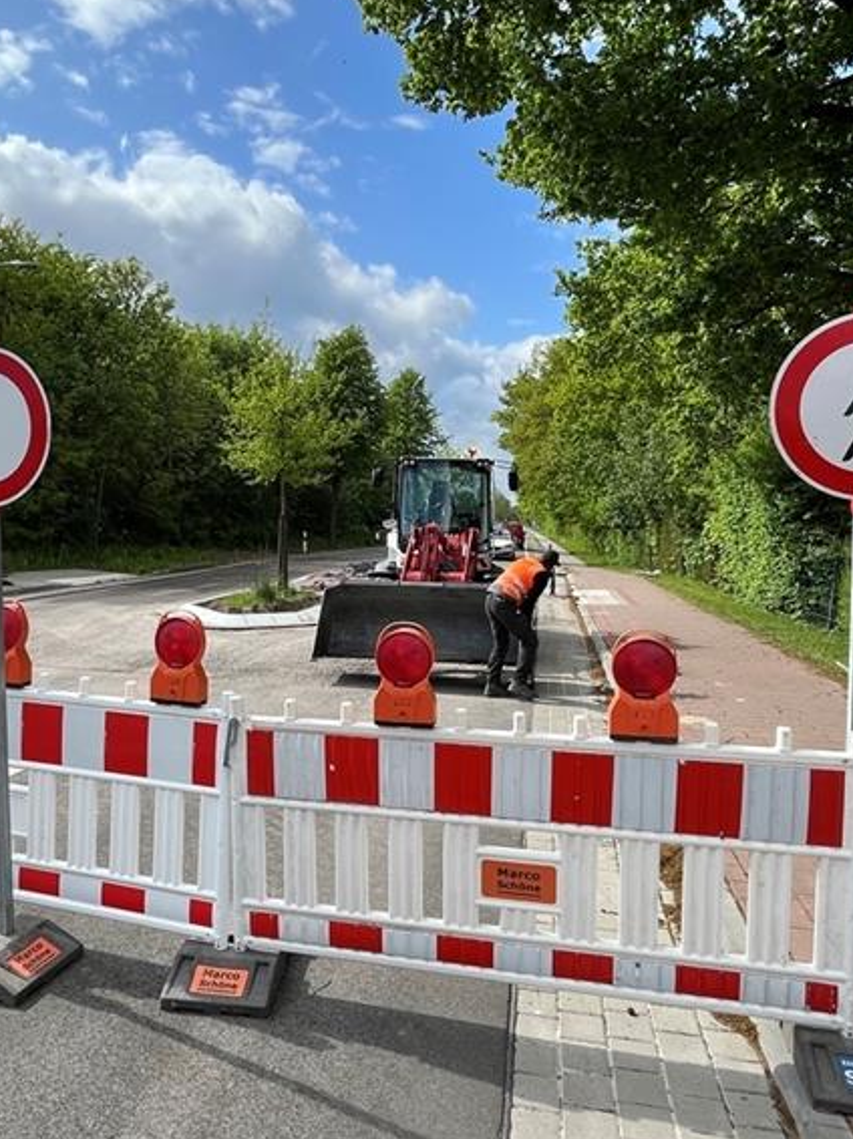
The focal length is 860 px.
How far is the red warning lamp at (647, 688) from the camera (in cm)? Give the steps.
Opposite edges: (643, 633), (643, 742)
True size ≈ 40.0 cm
Size in the image = 742 - 633 = 109 px
Distance = focal length · true size / size in the image = 860 · 40.0 / 109 = 315.6 cm
